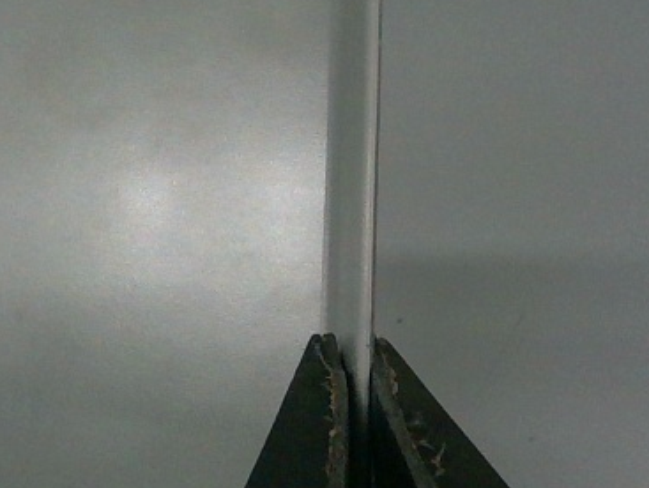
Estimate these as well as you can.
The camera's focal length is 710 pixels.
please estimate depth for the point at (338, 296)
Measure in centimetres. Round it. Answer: Around 10 centimetres.
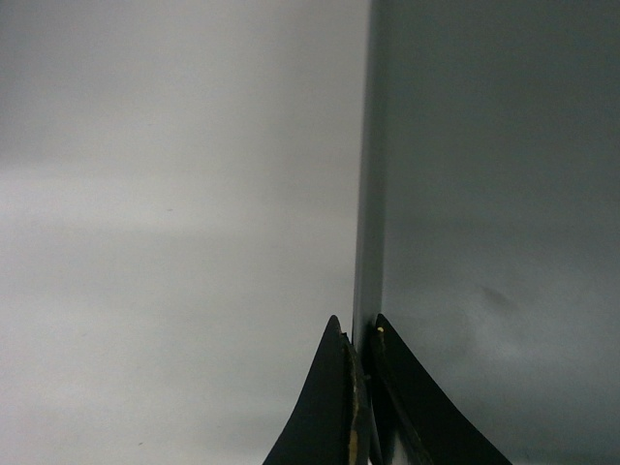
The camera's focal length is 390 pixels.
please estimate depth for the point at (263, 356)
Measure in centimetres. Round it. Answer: Around 19 centimetres.
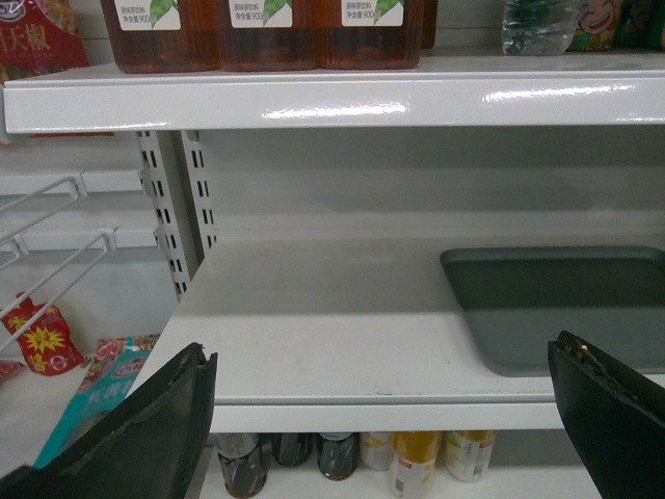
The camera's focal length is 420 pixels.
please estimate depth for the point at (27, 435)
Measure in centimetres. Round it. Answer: Around 64 centimetres.
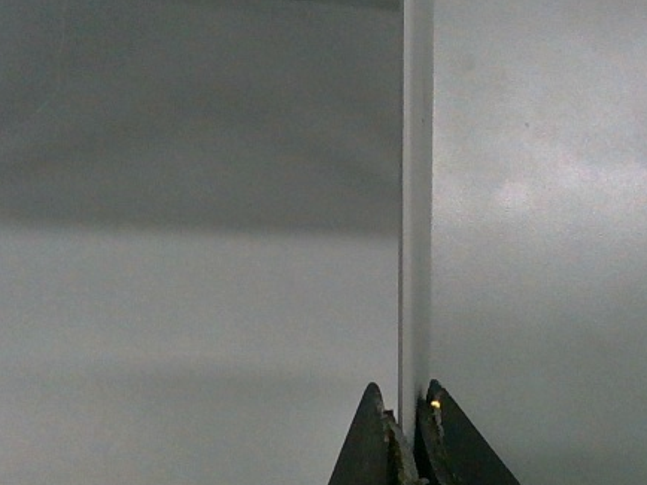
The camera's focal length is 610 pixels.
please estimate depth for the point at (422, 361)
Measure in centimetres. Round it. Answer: Around 10 centimetres.
